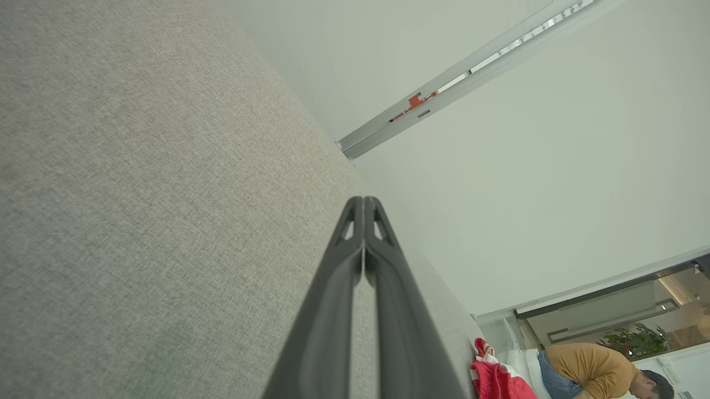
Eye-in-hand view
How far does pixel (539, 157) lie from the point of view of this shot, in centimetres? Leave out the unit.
76.5
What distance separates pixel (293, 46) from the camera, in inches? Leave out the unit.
26.2
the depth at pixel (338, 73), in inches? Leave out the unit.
27.3
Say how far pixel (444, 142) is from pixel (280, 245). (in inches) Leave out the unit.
25.4
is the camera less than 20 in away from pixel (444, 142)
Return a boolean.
False
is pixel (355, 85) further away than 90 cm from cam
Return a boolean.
False
